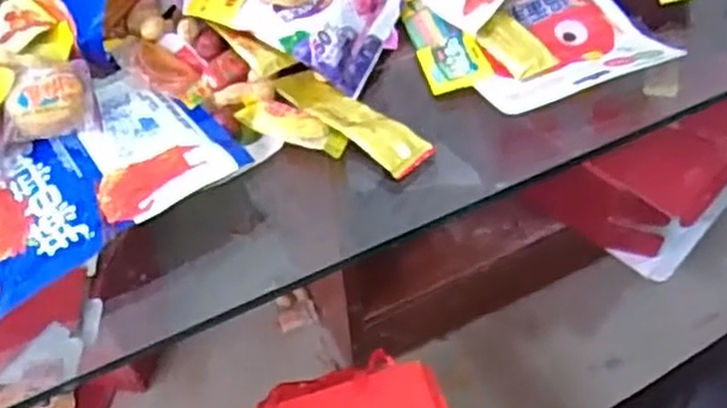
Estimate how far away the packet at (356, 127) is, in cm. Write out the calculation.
Edges: (293, 74), (419, 166)
Actual size: about 9.5 cm
Apparent size = sqrt((419 - 293)^2 + (166 - 74)^2) = 156 px
Focal length: about 780 px
Distance = focal length * actual size / apparent size = 780 * 9.5 / 156 = 47.5 cm
